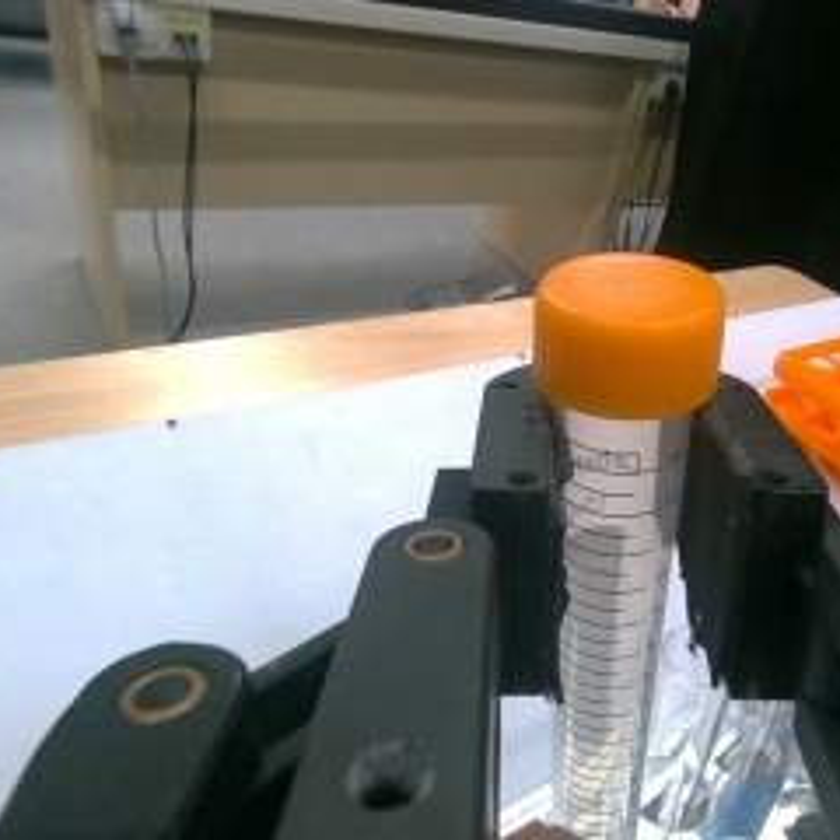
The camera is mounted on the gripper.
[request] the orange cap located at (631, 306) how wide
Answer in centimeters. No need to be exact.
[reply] 2 cm
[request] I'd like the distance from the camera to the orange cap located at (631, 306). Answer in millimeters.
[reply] 89 mm
